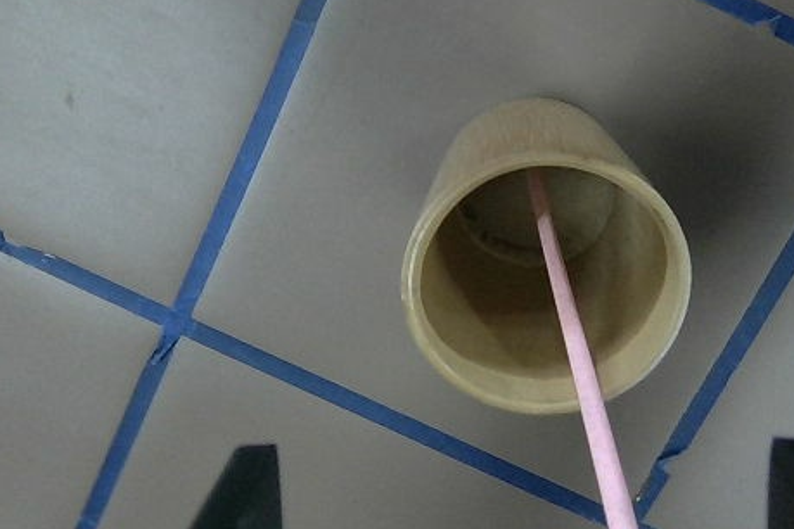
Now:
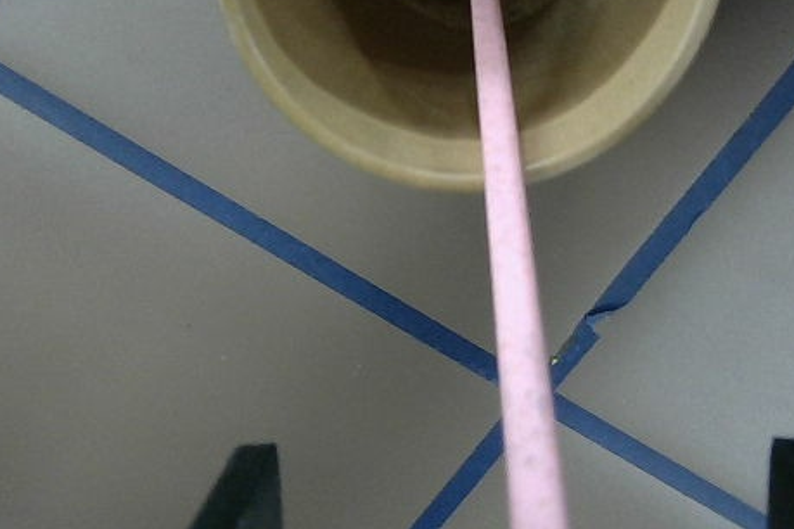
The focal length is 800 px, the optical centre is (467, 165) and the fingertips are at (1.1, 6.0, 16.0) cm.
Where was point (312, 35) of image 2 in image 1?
[452, 318]
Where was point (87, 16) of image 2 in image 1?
[269, 288]
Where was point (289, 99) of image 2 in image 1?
[451, 372]
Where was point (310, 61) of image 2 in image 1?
[456, 339]
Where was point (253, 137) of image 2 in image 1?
[390, 356]
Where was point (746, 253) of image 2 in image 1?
[772, 398]
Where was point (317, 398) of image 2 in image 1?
out of view
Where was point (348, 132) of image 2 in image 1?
[484, 384]
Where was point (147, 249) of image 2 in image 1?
[320, 446]
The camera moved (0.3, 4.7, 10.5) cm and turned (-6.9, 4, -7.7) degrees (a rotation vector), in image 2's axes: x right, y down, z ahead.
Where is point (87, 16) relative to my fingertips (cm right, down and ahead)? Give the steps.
In image 1: (269, 288)
Lens distortion: small
With the camera's turn undone = (269, 288) rotated by (6.9, -4, 7.7) degrees = (202, 161)
Shift in y = 161 − 16 = 145 px
Pixels from centre = 161 − 165 = -4 px
Depth = (focal length × move down − pixels from centre × move ahead) / shift = (800 × 4.7 − (-4) × 10.5) / 145 = (3760 − (-42)) / 145 = 3802 / 145 = 26.2 cm
Right of the camera = (x − centre x) × depth / focal length = (87 − 467) × 26.2 / 800 = -12.4 cm
Down from the camera = (y − centre y) × depth / focal length = (16 − 165) × 26.2 / 800 = -4.9 cm
From the fingertips = (right, down, depth) − fingertips = (-12.4, -4.9, 26.2) − (1.1, 6.0, 16.0) = (-13.5, -10.9, 10.2) cm
Between the fingers? no
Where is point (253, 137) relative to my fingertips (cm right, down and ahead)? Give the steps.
In image 1: (390, 356)
Lens distortion: small
With the camera's turn undone = (390, 356) rotated by (6.9, -4, 7.7) degrees = (317, 243)
Shift in y = 243 − 137 = 106 px
Pixels from centre = 243 − 165 = 78 px
Depth = (focal length × move down − pixels from centre × move ahead) / shift = (800 × 4.7 − 78 × 10.5) / 106 = (3760 − 819) / 106 = 2941 / 106 = 27.7 cm
Right of the camera = (x − centre x) × depth / focal length = (253 − 467) × 27.7 / 800 = -7.4 cm
Down from the camera = (y − centre y) × depth / focal length = (137 − 165) × 27.7 / 800 = -1.0 cm
From the fingertips = (right, down, depth) − fingertips = (-7.4, -1.0, 27.7) − (1.1, 6.0, 16.0) = (-8.5, -7.0, 11.7) cm
Between the fingers? no
